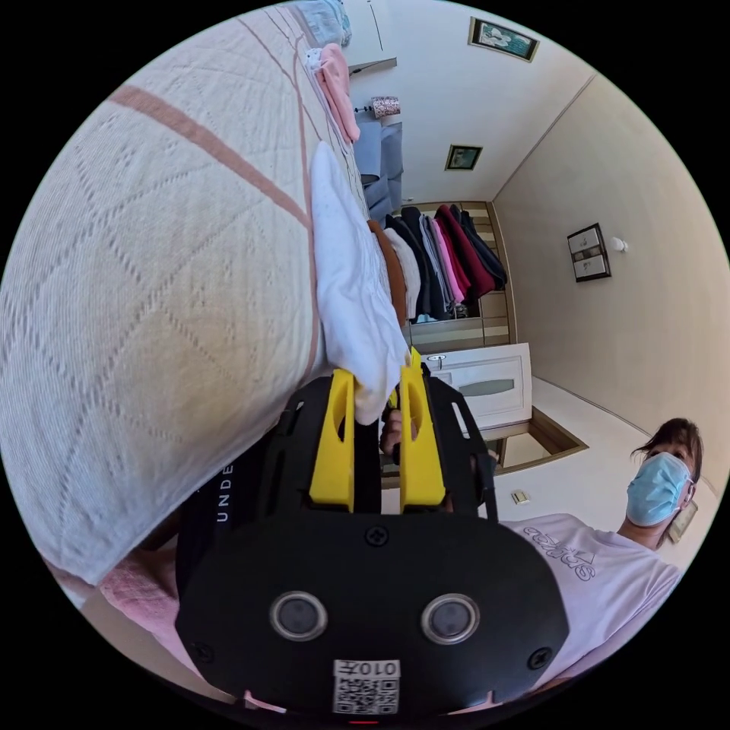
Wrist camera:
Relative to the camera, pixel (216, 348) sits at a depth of 7.3 centimetres.
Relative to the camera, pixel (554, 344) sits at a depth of 255.2 centimetres.
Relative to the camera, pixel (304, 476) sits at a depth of 6.7 centimetres.
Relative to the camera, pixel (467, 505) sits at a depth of 5.7 centimetres.
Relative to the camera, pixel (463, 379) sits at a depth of 257.1 centimetres.
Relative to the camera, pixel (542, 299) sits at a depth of 266.3 centimetres.
